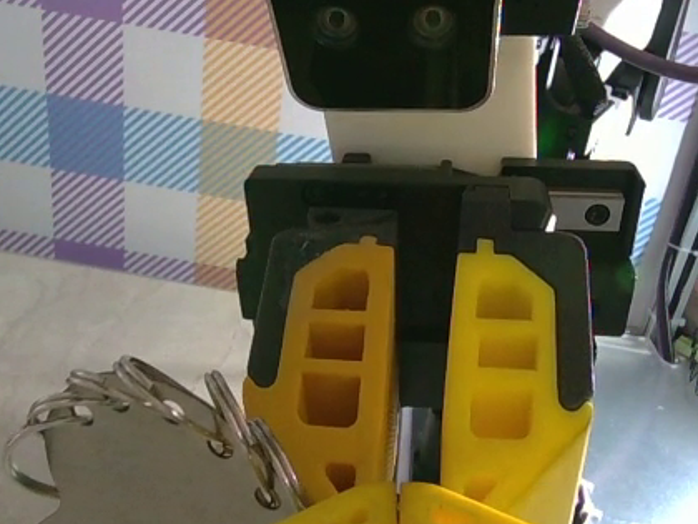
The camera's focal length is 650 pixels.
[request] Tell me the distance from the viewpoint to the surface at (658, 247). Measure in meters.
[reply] 0.728
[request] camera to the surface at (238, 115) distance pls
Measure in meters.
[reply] 0.739
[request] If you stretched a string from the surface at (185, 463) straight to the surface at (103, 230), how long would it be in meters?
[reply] 0.757
